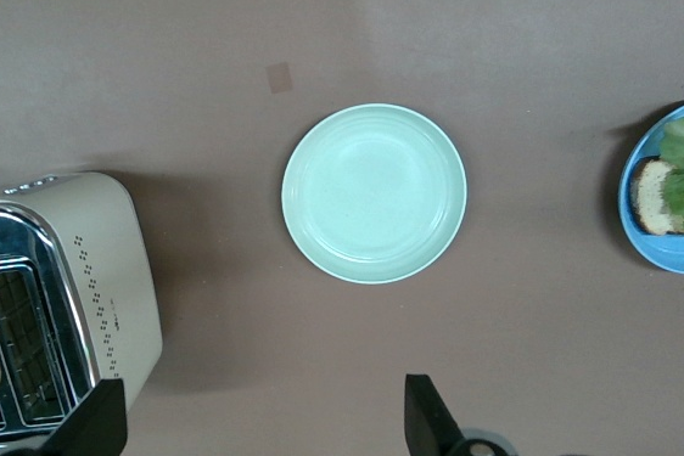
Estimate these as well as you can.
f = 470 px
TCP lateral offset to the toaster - 18.6 centimeters to the left
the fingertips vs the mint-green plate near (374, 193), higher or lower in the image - lower
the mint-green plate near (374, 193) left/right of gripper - right
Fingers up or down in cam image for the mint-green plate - up
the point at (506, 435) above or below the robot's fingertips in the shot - below
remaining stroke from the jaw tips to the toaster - 19.9 centimeters
